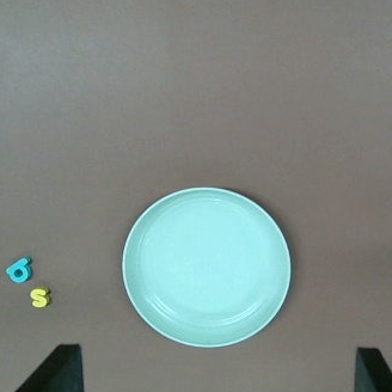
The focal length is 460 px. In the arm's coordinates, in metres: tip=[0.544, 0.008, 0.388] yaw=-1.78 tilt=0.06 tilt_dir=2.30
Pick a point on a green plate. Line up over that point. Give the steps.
Green plate: pixel (207, 265)
Where the gripper would land: (252, 185)
Gap right in the picture ≈ -0.057 m
Gap up in the picture ≈ -0.098 m
Picture right, in the arm's axes = (cos(yaw), sin(yaw)) = (cos(-1.78), sin(-1.78)) = (-0.208, -0.978)
Picture up, in the arm's axes = (-sin(yaw), cos(yaw)) = (0.978, -0.208)
Move = gap right · picture right + gap up · picture up = -0.057 · (-0.208, -0.978) + (-0.098) · (0.978, -0.208) = (-0.084, 0.076) m
Goal = tip + move = (0.544, 0.008) + (-0.084, 0.076) = (0.460, 0.084) m
Length of the move = √((-0.084)² + 0.076²) = 0.113 m
Lined up before moving (within 0.02 m)? 0.113 ≥ 0.02, so no
